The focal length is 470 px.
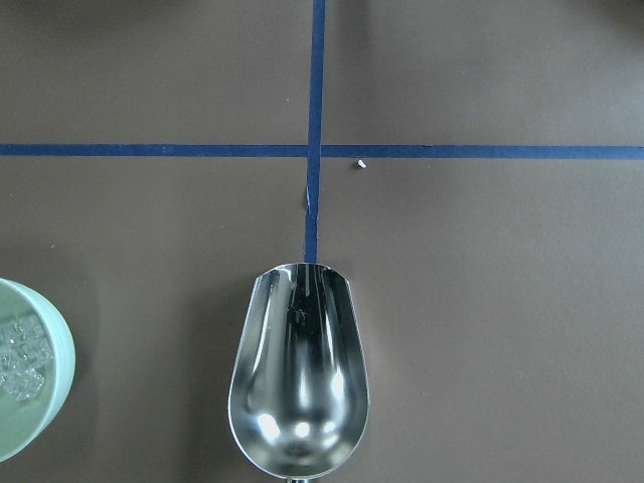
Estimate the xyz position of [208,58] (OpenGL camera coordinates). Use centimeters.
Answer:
(-9.4, 14.9, -38.2)

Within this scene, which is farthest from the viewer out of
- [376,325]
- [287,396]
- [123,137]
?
[123,137]

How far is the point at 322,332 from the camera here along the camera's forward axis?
1.119 feet

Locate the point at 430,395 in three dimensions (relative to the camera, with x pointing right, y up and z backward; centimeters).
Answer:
(8.1, -11.8, -35.2)

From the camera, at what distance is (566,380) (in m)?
0.345

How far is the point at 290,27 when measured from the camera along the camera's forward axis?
37.7 centimetres

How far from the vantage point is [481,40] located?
0.363 metres

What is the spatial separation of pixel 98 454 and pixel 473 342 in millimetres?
309

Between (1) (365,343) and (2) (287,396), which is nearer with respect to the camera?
(2) (287,396)

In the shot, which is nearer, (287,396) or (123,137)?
(287,396)

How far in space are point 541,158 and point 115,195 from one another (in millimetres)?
340

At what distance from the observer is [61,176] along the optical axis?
38.8cm

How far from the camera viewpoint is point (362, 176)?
0.366m

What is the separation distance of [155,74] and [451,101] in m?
0.242

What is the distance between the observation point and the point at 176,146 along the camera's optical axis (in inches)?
14.98

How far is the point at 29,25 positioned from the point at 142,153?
155 mm

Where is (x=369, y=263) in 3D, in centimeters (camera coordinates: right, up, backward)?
(3.6, -1.8, -36.2)

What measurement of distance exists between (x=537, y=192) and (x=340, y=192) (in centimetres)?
15.0

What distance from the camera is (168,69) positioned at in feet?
1.262

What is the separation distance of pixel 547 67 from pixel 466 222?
135 mm

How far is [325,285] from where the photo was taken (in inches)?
13.80

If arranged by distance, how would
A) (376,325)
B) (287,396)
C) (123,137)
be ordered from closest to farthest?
(287,396) → (376,325) → (123,137)
